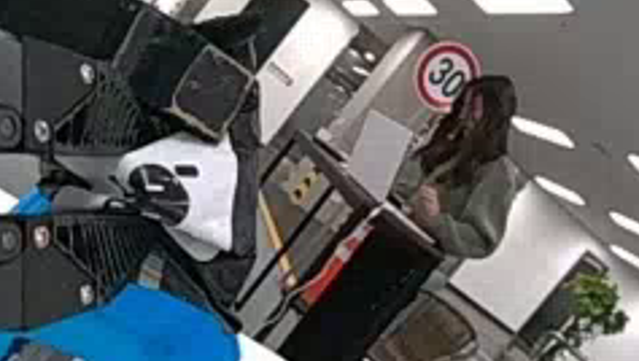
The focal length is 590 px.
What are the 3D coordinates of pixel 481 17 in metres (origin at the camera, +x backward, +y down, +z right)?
(-4.946, -1.394, 1.381)

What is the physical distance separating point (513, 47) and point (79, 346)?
4952 mm

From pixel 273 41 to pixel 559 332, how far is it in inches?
190.67

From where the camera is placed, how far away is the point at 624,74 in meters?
4.047

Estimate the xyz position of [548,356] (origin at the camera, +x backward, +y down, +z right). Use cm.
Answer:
(-664.7, 204.2, 264.5)

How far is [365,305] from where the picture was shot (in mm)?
2146

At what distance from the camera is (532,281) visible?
6.857m

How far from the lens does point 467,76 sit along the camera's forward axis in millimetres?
4018

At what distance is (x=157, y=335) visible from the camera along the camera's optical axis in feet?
2.048

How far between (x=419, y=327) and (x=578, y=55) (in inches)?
109.41

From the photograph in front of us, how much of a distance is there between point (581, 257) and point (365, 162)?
5794mm

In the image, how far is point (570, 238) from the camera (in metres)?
6.894

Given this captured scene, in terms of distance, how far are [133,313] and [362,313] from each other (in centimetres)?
160.9

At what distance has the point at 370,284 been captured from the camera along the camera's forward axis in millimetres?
2155

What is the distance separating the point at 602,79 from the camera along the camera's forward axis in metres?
4.301

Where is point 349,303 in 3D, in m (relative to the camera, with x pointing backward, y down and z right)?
(-2.198, 0.461, 0.112)

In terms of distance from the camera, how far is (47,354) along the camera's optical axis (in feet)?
1.356

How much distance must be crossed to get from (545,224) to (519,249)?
43.9cm
